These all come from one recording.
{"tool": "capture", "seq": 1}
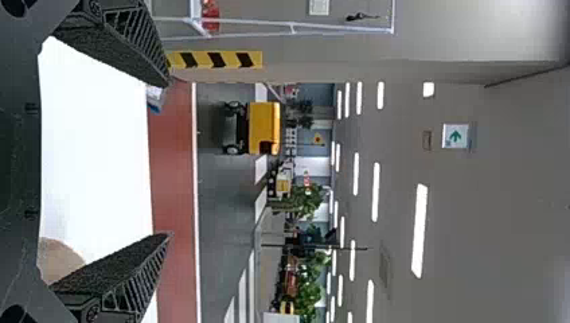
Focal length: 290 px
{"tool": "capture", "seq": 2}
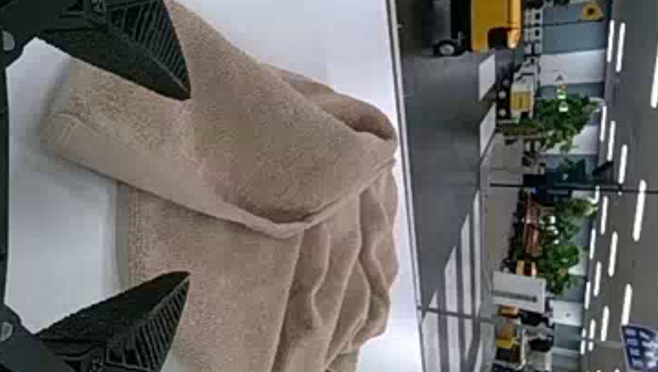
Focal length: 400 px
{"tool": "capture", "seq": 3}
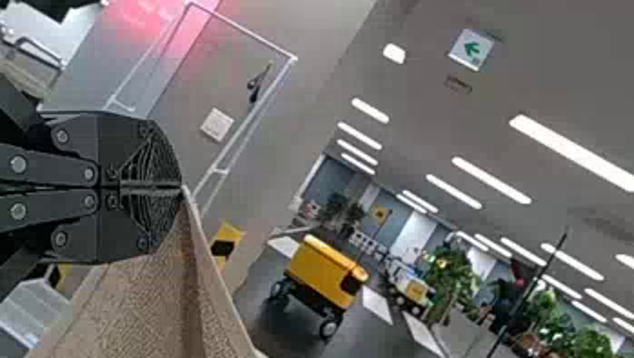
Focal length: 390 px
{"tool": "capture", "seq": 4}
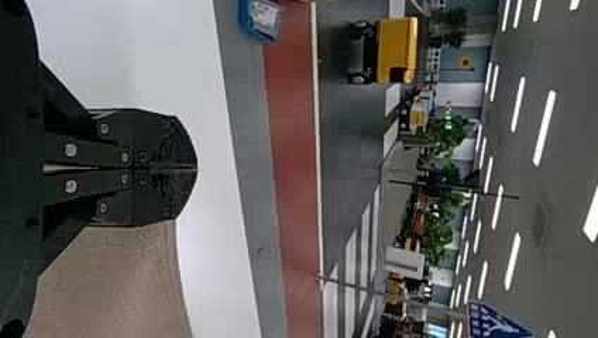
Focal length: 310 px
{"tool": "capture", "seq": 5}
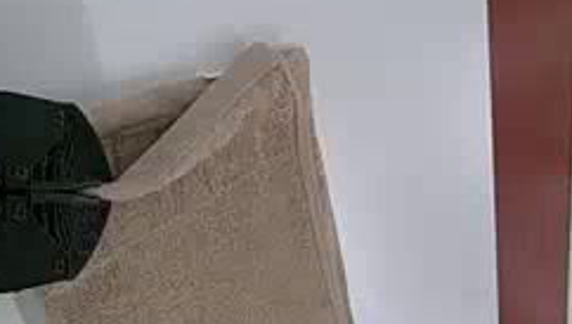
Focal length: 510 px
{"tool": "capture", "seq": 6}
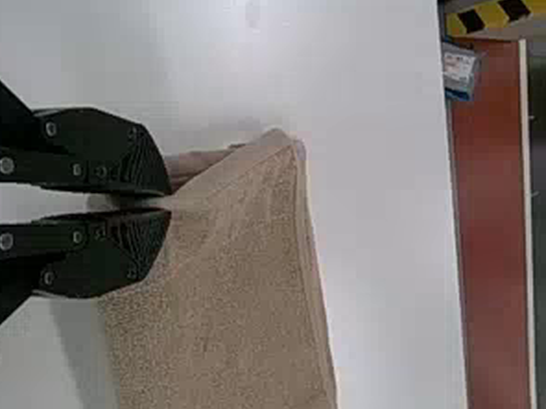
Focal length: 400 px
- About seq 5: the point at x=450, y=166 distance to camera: 0.4 m
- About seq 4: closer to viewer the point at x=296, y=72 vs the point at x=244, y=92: The point at x=244, y=92
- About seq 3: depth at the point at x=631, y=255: 5.3 m
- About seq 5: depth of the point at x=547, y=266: 2.8 m
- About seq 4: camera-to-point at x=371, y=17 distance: 4.6 m
